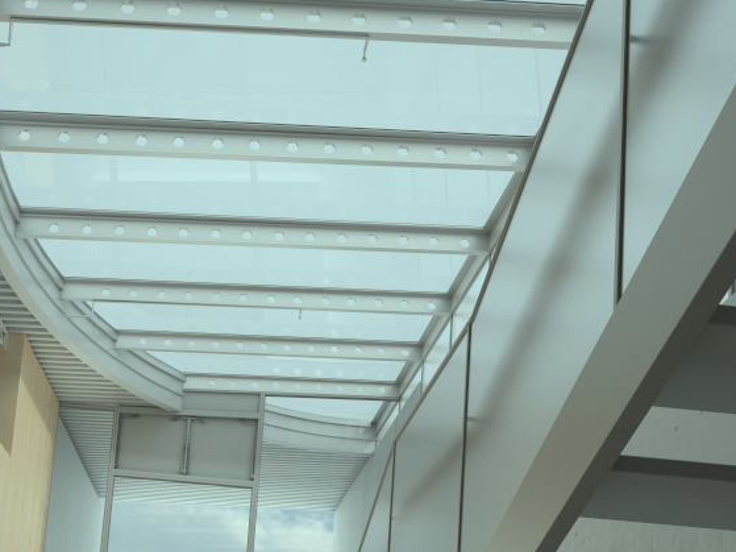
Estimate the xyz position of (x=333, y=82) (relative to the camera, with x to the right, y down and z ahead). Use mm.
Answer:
(-266, -1363, 8948)

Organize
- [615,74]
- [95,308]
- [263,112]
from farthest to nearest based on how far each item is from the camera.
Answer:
[95,308], [263,112], [615,74]

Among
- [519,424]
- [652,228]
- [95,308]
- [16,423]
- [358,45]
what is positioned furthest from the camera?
[95,308]

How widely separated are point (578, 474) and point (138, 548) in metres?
13.2

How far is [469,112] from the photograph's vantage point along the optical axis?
940cm

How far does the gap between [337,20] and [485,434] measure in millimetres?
5026

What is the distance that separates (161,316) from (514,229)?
10.5 meters

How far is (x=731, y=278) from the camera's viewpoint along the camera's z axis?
77.0 inches

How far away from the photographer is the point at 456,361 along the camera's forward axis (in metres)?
4.08

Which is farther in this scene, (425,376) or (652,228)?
(425,376)

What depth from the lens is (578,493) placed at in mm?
2469

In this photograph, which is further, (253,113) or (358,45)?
(253,113)

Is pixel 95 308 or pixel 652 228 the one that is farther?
pixel 95 308

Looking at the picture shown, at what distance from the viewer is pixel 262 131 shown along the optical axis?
9555 mm

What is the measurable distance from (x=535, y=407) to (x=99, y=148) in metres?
6.96

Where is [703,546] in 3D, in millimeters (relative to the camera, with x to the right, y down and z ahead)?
(1633, 1284, 5375)

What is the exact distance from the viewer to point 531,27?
8206mm

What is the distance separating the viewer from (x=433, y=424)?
14.3 feet

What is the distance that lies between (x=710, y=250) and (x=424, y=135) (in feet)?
25.6

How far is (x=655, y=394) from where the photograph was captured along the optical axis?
7.20ft

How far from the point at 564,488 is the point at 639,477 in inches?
6.8

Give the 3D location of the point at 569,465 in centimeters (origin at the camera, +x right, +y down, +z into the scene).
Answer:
(45, 42, 252)

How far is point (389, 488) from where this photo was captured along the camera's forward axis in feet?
17.4
